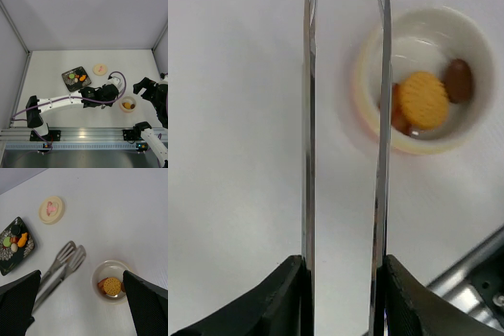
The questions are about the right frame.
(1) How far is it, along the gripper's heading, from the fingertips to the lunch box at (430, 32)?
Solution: roughly 246 millimeters
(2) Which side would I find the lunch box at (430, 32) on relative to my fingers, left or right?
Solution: right
